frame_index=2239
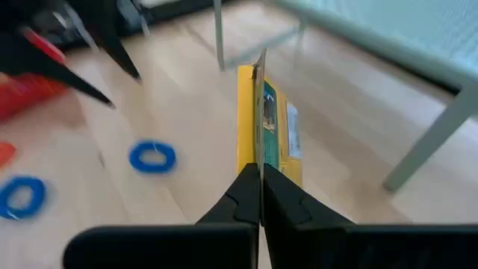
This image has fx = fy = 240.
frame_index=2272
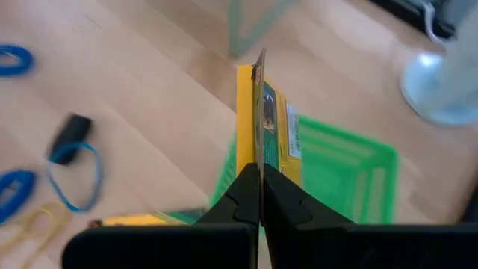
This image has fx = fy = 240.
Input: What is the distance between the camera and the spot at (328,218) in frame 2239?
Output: About 6.0 centimetres.
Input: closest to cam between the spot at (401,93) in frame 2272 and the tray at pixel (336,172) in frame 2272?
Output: The tray at pixel (336,172) in frame 2272.
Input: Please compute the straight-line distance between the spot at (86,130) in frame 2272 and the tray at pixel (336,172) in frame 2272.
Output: About 28.3 centimetres.
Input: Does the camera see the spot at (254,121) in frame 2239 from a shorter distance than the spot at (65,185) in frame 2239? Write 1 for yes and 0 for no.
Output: 1
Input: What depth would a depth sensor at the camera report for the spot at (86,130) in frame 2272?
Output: About 26.7 centimetres.
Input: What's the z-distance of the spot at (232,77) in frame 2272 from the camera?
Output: About 31.2 centimetres.
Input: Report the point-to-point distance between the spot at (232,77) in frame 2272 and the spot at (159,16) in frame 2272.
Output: About 14.0 centimetres.
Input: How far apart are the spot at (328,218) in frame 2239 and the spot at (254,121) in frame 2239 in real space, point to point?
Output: About 6.0 centimetres.
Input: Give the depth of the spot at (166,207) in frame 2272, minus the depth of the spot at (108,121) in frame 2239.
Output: -9.4 centimetres.
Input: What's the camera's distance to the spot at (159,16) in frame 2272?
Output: About 34.0 centimetres.
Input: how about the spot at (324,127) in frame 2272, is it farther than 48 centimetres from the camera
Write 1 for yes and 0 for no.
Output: 0
